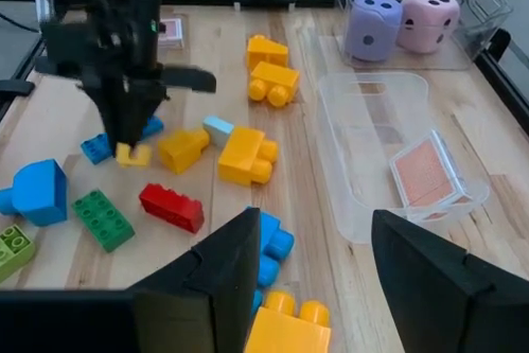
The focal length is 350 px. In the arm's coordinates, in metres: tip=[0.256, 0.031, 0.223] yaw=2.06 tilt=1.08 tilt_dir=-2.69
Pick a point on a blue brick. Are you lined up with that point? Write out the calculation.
Blue brick: at (34, 198)
Where the gripper would land if lowered vertically: below the image
Gap right in the image ~ -0.247 m
Gap up in the image ~ 0.141 m
Image right, in the arm's axes = (cos(yaw), sin(yaw)) = (cos(2.06), sin(2.06)) = (-0.470, 0.883)
Image up, in the arm's axes = (-sin(yaw), cos(yaw)) = (-0.883, -0.470)
Move = gap right * image right + gap up * image up = -0.247 * (-0.470, 0.883) + 0.141 * (-0.883, -0.470) = (-0.008, -0.284) m
Target = tip + move = (0.256, 0.031) + (-0.008, -0.284) = (0.248, -0.253) m
Distance to move = sqrt((-0.008)**2 + (-0.284)**2) = 0.284 m
Lined up (within 0.02 m)? 0.284 >= 0.02, so no
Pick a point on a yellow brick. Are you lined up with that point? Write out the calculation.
Yellow brick: at (182, 145)
Where the gripper would land if lowered vertically: below the image
Gap right in the image ~ -0.115 m
Gap up in the image ~ 0.222 m
Image right, in the arm's axes = (cos(yaw), sin(yaw)) = (cos(2.06), sin(2.06)) = (-0.470, 0.883)
Image up, in the arm's axes = (-sin(yaw), cos(yaw)) = (-0.883, -0.470)
Move = gap right * image right + gap up * image up = -0.115 * (-0.470, 0.883) + 0.222 * (-0.883, -0.470) = (-0.142, -0.206) m
Target = tip + move = (0.256, 0.031) + (-0.142, -0.206) = (0.114, -0.175) m
Distance to move = sqrt((-0.142)**2 + (-0.206)**2) = 0.250 m
Lined up (within 0.02 m)? 0.250 >= 0.02, so no
